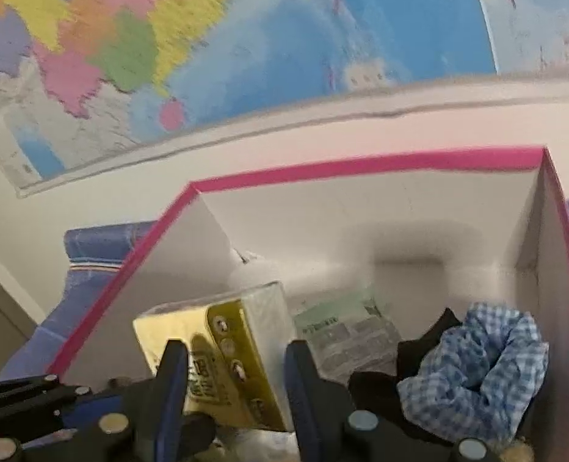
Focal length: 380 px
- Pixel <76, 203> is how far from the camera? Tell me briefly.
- Looks like 517 millimeters.
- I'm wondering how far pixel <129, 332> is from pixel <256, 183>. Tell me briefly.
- 153 millimeters
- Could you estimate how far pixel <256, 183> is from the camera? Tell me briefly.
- Roughly 301 millimeters.
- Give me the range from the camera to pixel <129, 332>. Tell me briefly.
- About 256 millimeters from the camera.
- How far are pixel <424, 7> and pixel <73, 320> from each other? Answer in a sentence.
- That's roughly 542 millimeters.
